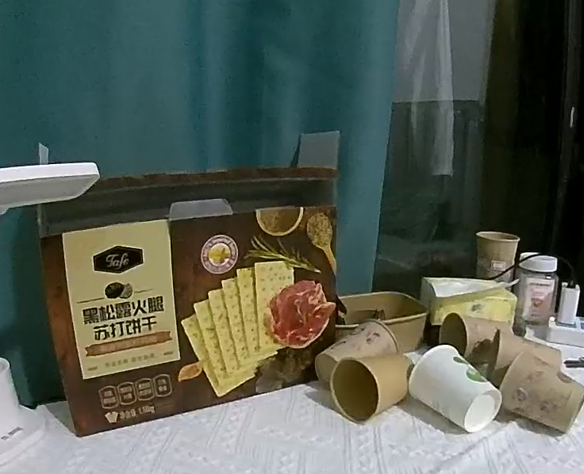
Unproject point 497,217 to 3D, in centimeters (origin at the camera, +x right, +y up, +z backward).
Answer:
(59.0, 7.2, -133.9)

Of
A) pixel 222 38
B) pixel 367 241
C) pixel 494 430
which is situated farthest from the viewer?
pixel 367 241

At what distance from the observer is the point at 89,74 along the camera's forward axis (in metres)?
0.515

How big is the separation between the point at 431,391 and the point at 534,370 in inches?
4.42

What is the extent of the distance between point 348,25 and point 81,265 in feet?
1.399

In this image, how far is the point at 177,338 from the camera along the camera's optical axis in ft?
1.630

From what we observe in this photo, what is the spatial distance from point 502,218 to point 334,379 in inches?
39.80

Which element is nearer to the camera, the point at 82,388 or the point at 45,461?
the point at 45,461

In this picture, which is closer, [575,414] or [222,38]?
[575,414]

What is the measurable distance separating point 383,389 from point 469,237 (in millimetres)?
1052

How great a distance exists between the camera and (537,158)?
3.994ft

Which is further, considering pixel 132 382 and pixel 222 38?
pixel 222 38

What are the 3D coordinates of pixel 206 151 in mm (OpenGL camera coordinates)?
(-114, 114, -634)

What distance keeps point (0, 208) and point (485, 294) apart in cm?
59.6

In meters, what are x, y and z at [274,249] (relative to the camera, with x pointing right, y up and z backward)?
(-0.019, -0.013, -0.533)

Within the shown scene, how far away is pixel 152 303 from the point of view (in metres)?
0.481

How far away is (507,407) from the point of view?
45.5 cm

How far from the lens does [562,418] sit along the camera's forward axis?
0.409 m

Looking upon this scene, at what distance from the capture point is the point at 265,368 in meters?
0.548

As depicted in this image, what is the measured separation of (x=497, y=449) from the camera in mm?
410

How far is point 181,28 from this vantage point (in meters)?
0.559

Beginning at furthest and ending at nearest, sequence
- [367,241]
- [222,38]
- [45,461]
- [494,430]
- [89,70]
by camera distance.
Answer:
[367,241]
[222,38]
[89,70]
[494,430]
[45,461]

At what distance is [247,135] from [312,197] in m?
0.161
